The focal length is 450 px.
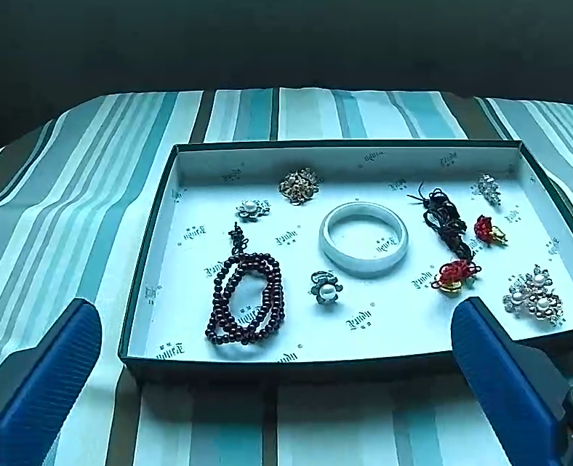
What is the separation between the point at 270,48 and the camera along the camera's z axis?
0.731 m

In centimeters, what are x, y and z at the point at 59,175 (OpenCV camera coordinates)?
(-24.6, -5.7, 43.6)

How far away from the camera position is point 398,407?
0.821ft

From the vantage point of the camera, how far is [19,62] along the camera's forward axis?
2.336 ft

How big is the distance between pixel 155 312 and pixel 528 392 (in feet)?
0.860

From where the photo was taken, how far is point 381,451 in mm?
232

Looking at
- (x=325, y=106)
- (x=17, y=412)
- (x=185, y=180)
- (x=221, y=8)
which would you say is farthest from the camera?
(x=221, y=8)

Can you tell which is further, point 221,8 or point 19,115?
point 19,115

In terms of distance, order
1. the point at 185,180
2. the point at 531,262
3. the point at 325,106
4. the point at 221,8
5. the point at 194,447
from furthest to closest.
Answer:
1. the point at 221,8
2. the point at 325,106
3. the point at 185,180
4. the point at 531,262
5. the point at 194,447

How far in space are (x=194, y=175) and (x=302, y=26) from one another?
0.443 m

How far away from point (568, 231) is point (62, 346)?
361 mm

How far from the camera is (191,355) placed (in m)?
0.276

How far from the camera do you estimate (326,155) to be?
391 mm

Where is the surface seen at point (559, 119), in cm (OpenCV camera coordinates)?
(37.8, -14.5, 51.7)

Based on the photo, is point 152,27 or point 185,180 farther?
point 152,27

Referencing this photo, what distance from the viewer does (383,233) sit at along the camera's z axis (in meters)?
0.353

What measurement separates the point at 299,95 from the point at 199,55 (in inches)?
11.61

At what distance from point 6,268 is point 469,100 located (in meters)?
0.568

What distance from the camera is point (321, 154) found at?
0.390 metres

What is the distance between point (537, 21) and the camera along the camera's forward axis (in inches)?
26.95

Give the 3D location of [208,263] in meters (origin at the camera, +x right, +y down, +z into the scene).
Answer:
(-0.058, 0.023, 0.332)

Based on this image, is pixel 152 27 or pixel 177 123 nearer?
pixel 177 123

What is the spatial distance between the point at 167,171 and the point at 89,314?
0.267 metres
